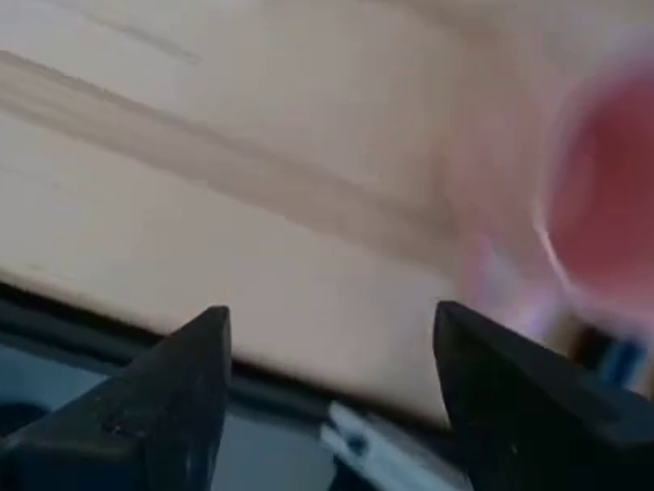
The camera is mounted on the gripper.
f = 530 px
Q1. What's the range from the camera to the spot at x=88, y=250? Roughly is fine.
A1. Approximately 9 in

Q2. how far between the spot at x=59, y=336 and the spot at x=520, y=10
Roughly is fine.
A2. Approximately 10 in

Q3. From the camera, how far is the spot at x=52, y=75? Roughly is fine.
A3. Approximately 8 in

